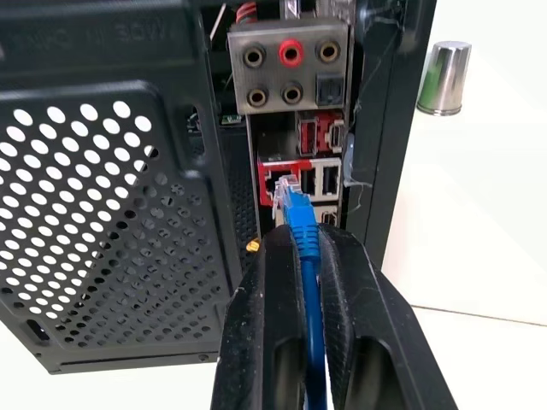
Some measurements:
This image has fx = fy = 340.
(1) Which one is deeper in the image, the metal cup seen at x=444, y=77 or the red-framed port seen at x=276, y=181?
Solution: The metal cup
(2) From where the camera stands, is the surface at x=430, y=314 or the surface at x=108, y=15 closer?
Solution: The surface at x=108, y=15
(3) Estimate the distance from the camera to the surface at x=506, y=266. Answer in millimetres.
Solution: 248 mm
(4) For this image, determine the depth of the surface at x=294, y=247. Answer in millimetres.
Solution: 80 mm
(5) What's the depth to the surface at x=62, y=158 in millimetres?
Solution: 119 mm
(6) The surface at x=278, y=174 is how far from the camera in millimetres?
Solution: 133 mm
